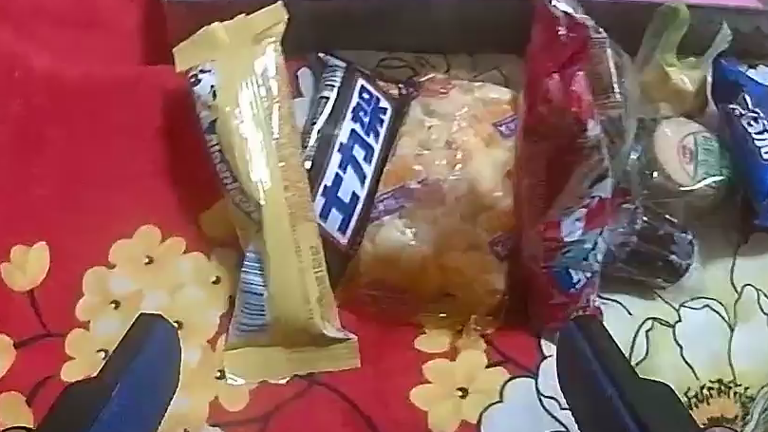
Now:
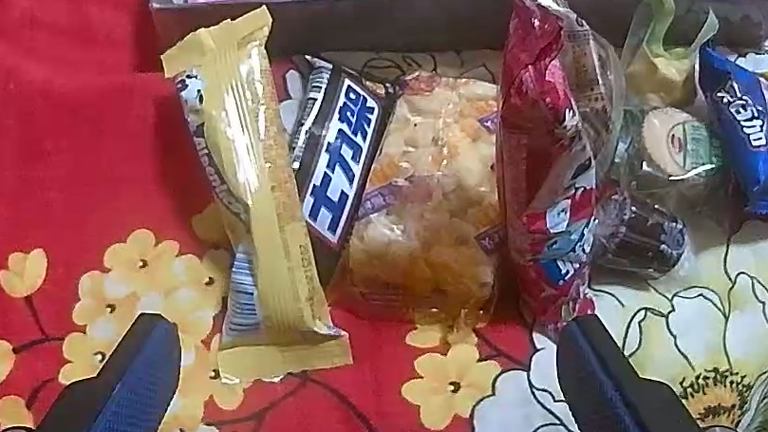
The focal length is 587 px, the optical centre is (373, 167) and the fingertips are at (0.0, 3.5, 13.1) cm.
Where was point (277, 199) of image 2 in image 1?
[289, 199]
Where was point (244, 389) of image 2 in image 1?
[250, 391]
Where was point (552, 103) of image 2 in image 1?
[576, 112]
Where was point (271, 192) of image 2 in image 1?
[284, 191]
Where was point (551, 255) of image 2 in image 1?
[563, 263]
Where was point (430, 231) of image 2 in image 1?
[443, 235]
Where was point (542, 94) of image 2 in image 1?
[567, 103]
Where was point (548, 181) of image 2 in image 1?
[566, 190]
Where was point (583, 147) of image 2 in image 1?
[602, 157]
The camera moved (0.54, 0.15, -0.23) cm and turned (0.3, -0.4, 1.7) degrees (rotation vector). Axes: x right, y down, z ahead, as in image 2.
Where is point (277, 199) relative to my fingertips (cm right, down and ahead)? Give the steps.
Match in image 1: (289, 199)
Lens distortion: small
Without the rotation = (289, 199) rotated by (-0.3, 0.4, -1.7) degrees = (294, 204)
Parallax in x = 294 − 277 = 17 px
Pixels from centre = 294 − 373 = -79 px
Depth = (focal length × move right − pixels from centre × move ahead) ÷ parallax = (587 × 0.54 − (-79) × (-0.23)) ÷ 17 = (316.98 − 18.17) ÷ 17 = 298.81 ÷ 17 = 17.6 cm
Right of the camera = (x − centre x) × depth ÷ focal length = (277 − 373) × 17.6 ÷ 587 = -2.9 cm
Down from the camera = (y − centre y) × depth ÷ focal length = (199 − 167) × 17.6 ÷ 587 = 1.0 cm
Offset = (right, down, depth) − fingertips = (-2.9, 1.0, 17.6) − (0.0, 3.5, 13.1) = (-2.9, -2.5, 4.5) cm
Between the fingers? no
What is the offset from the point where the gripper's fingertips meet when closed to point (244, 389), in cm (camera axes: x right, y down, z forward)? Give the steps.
Match in image 1: (250, 391)
Lens distortion: large, but it has little effect on this depth
Without the rotation = (250, 391) rotated by (-0.3, 0.4, -1.7) degrees = (261, 398)
Parallax in x = 261 − 244 = 17 px
Pixels from centre = 261 − 373 = -112 px
Depth = (focal length × move right − pixels from centre × move ahead) ÷ parallax = (587 × 0.54 − (-112) × (-0.23)) ÷ 17 = (316.98 − 25.76) ÷ 17 = 291.22 ÷ 17 = 17.1 cm
Right of the camera ≈ -4.0 cm
Down from the camera ≈ 6.9 cm
Offset = (right, down, depth) − fingertips = (-4.0, 6.9, 17.1) − (0.0, 3.5, 13.1) = (-4.0, 3.4, 4.0) cm
Between the fingers? no
